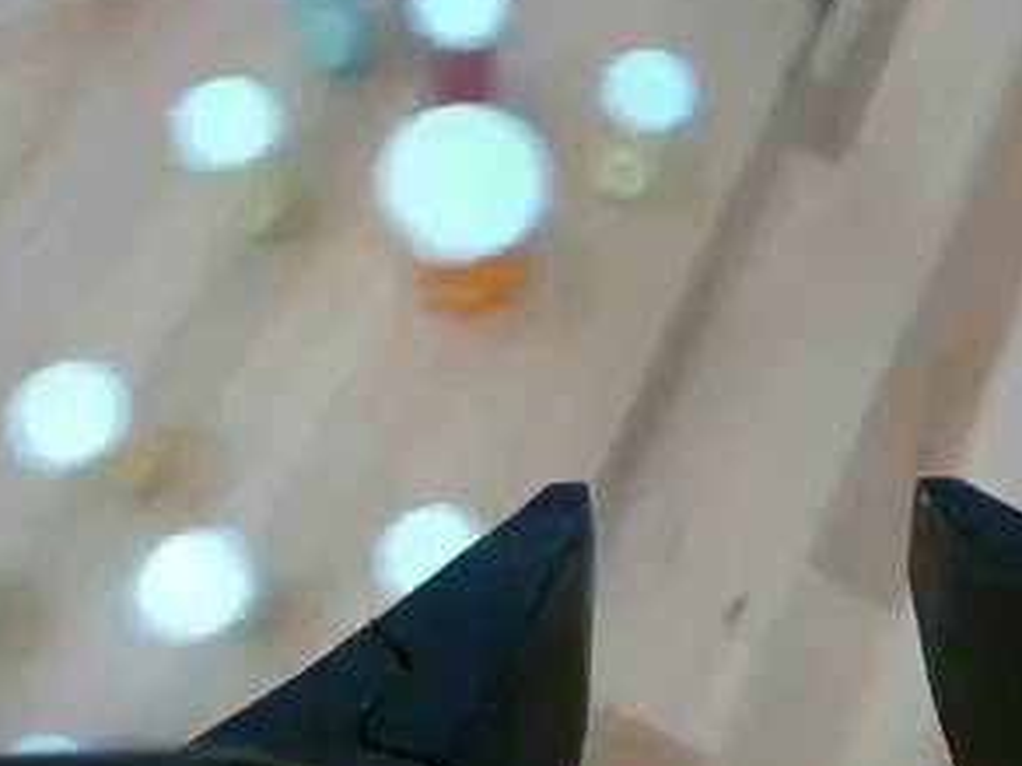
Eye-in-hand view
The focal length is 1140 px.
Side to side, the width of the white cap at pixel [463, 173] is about 4.8 cm.
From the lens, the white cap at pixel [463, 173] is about 31.6 cm away.
